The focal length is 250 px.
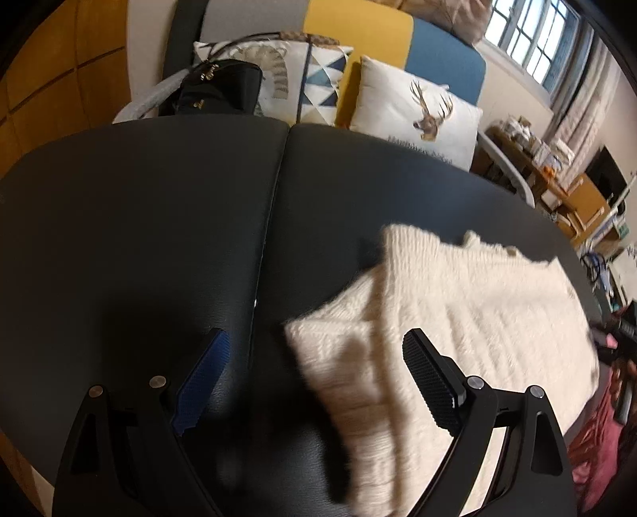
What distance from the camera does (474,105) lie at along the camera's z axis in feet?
2.270

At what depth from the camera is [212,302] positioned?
17.0cm

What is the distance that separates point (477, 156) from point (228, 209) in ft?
4.905

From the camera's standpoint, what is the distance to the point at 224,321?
16.4 centimetres

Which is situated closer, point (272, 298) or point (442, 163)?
point (272, 298)

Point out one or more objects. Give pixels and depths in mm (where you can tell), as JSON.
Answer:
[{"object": "black padded table", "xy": [139, 219], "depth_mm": 197}, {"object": "cream knitted sweater", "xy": [457, 302], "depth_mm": 171}, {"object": "black bag", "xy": [219, 87], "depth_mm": 502}, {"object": "sofa", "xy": [358, 28]}, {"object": "deer pillow", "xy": [418, 111], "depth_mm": 628}, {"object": "triangle-patterned pillow", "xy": [318, 75], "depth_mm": 564}]

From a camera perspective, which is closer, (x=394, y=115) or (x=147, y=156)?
(x=147, y=156)

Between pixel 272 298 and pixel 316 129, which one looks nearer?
pixel 272 298

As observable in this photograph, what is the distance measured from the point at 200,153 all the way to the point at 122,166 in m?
0.120

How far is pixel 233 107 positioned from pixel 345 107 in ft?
1.306

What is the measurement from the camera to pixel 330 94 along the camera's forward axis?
0.620 metres

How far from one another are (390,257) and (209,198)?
0.182 meters

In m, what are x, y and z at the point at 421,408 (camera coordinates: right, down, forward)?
(0.061, 0.080, 0.111)

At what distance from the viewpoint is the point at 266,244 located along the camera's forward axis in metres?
0.208

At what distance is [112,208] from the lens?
198 mm

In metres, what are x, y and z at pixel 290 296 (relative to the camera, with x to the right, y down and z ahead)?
(-0.018, 0.023, 0.185)

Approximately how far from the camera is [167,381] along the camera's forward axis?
0.223 ft

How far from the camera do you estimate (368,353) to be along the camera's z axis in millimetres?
136
